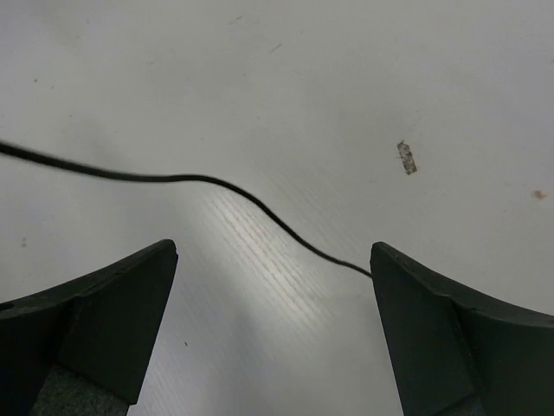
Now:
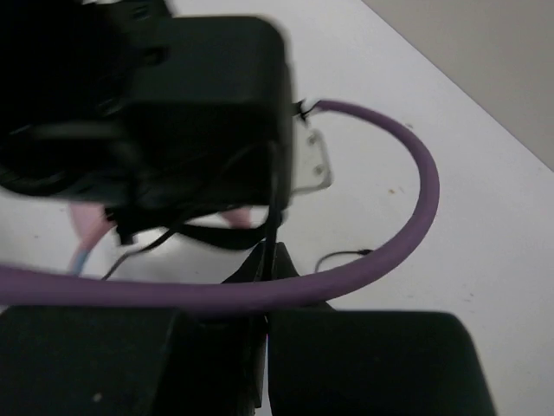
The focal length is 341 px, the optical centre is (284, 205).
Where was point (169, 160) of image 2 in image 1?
moved
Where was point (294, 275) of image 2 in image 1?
on the gripper
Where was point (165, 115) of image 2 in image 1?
moved
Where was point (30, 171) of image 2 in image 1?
moved
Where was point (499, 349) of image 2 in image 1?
out of view
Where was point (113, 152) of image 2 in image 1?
moved
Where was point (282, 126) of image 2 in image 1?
moved
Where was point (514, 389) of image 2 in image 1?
out of view
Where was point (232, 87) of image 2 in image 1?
out of view
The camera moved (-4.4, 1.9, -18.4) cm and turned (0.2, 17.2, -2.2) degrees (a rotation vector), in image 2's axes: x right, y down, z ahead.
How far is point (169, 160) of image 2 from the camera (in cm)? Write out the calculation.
Match in image 1: it moved, so can't triangulate
Depth by eye: about 12.1 cm
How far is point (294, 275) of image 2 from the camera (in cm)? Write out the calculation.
Match in image 1: it moves with the camera, so can't triangulate
Depth by eye: about 10.3 cm
